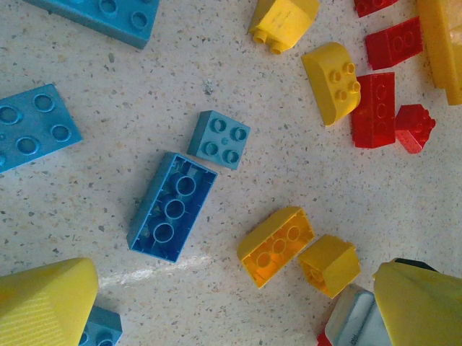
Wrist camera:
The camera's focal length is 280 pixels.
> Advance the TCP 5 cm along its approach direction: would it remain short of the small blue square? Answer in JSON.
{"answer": true}
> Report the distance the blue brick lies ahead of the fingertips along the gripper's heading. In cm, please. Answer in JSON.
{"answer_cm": 8.4}
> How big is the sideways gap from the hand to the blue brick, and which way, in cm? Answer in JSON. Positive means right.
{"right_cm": -3.9}
